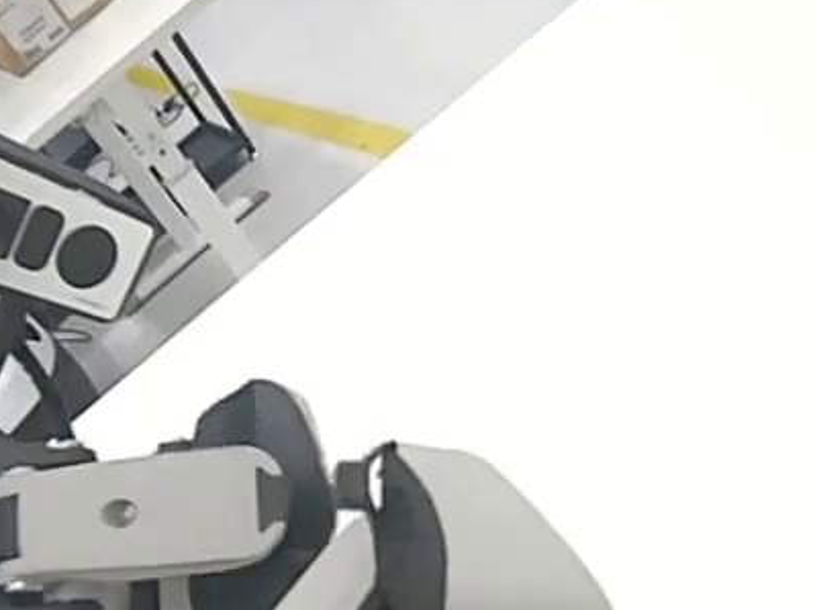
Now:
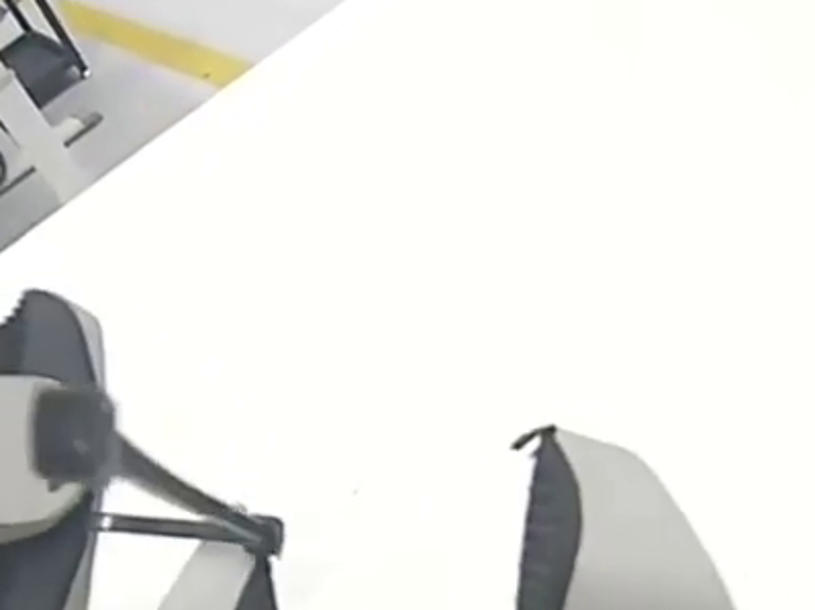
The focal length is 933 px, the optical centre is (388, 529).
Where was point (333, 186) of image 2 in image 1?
[488, 243]
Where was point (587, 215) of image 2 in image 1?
[738, 252]
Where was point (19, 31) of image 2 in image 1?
[195, 123]
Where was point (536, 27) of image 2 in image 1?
[682, 75]
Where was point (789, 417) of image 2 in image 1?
out of view
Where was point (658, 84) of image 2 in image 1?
[809, 118]
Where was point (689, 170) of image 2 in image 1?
out of view
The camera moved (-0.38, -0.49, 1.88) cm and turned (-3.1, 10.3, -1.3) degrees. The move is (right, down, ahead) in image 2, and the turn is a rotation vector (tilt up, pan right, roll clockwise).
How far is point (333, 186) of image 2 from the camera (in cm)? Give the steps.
In image 1: (488, 243)
Lens distortion: small
Corrected for the turn = (488, 243) rotated by (3.1, -10.3, 1.3) degrees = (327, 188)
Parallax in x = 327 - 333 = -6 px, too small to triangulate
Estimated depth ≈ 48.5 cm
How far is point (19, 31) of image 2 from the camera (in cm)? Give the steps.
In image 1: (195, 123)
Lens distortion: too large to triangulate
Estimated depth ≈ 243.3 cm
